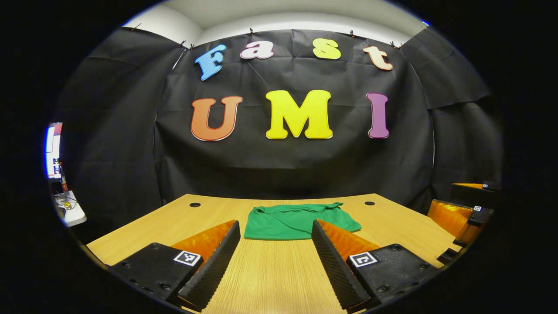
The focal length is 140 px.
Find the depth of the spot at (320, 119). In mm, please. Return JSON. {"value_mm": 743}
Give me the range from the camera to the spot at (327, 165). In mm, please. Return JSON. {"value_mm": 758}
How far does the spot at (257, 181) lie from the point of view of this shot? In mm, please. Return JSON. {"value_mm": 769}
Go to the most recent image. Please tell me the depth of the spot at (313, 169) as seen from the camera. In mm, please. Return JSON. {"value_mm": 759}
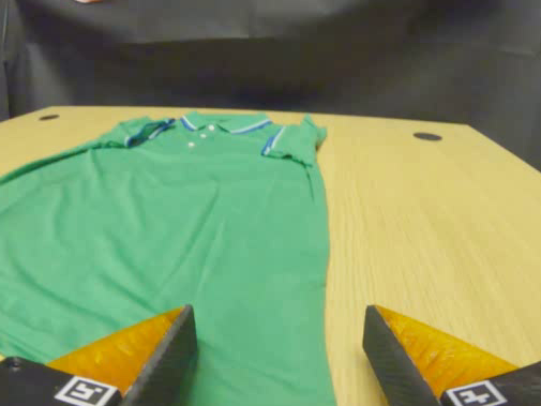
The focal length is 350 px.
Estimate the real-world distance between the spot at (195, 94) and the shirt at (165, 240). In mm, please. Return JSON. {"value_mm": 617}
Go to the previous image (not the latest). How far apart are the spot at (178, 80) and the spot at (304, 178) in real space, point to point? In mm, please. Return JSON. {"value_mm": 1205}
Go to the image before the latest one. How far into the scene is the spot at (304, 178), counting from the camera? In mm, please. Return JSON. {"value_mm": 764}
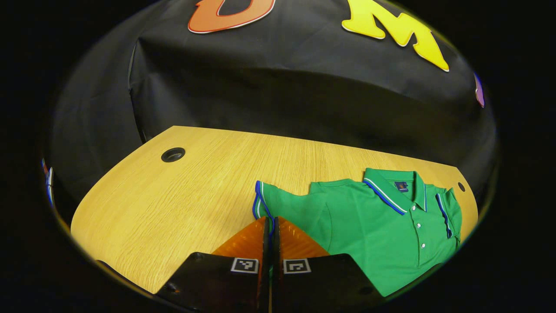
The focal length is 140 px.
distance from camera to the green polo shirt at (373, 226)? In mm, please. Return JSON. {"value_mm": 138}
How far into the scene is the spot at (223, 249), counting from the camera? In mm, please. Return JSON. {"value_mm": 65}
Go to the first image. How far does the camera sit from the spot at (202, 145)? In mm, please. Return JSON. {"value_mm": 743}
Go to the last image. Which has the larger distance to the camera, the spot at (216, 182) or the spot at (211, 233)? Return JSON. {"value": "spot at (216, 182)"}
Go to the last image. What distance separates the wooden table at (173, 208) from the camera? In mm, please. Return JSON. {"value_mm": 172}
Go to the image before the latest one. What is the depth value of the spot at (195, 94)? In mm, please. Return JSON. {"value_mm": 786}
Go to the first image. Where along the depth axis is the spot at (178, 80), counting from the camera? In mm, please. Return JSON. {"value_mm": 690}
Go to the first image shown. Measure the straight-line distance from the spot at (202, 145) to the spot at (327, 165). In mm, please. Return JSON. {"value_mm": 737}
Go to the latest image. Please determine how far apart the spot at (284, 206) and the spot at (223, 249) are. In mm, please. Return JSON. {"value_mm": 126}
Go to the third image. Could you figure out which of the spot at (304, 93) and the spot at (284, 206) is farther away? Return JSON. {"value": "spot at (304, 93)"}
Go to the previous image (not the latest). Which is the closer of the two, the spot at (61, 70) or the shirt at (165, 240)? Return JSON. {"value": "shirt at (165, 240)"}
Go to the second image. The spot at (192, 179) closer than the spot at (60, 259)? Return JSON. {"value": false}
